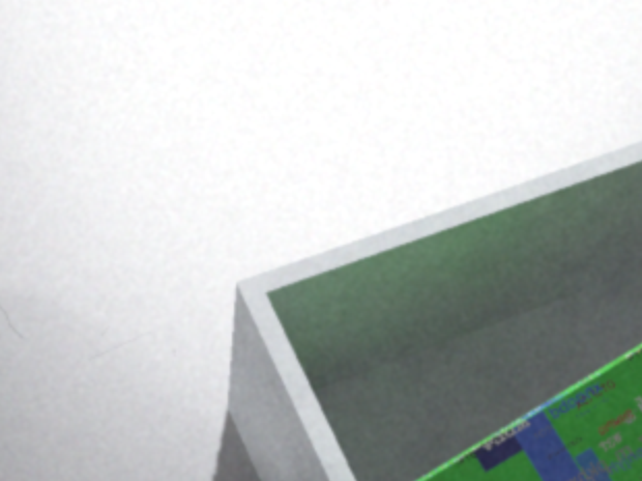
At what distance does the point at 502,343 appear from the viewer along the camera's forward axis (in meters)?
0.83

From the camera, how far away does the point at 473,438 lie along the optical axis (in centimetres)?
80.0

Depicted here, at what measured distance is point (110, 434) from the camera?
790 millimetres

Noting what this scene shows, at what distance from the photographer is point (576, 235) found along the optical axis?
0.78 meters

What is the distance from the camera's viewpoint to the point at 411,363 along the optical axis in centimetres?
81.8

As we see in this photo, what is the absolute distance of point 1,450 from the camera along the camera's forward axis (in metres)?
0.78
